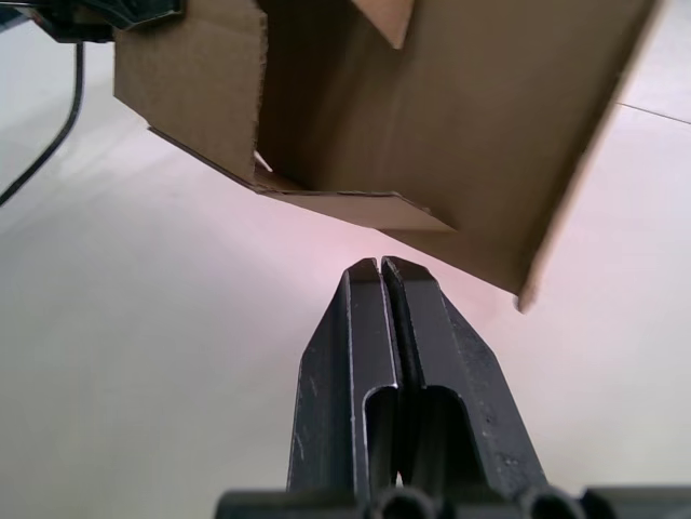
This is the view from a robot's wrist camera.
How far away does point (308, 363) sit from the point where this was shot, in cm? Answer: 6.8
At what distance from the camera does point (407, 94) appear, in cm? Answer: 12.5
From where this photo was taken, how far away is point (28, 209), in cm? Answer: 28.5
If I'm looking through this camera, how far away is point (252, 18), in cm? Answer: 9.4
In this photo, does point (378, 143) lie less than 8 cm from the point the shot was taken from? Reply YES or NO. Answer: NO.
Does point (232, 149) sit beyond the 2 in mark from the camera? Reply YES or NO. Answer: YES.
